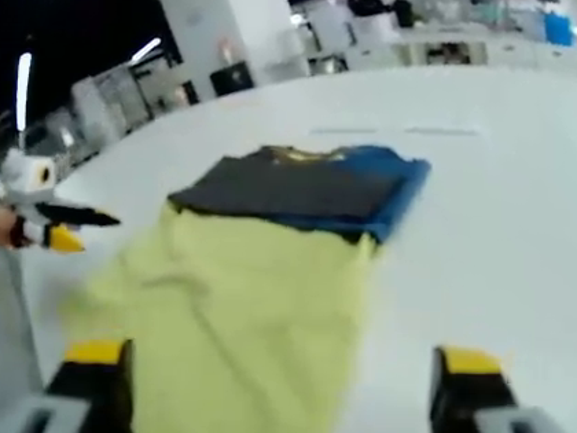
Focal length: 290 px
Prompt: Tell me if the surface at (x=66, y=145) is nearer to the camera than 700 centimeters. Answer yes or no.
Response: yes

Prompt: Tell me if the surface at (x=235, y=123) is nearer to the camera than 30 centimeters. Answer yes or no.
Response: no

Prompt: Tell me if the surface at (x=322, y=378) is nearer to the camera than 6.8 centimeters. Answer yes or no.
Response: no

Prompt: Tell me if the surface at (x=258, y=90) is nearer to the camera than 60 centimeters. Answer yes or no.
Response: no

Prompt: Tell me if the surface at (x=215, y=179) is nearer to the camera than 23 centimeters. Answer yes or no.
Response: no

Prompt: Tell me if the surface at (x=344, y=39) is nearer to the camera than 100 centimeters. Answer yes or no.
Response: no

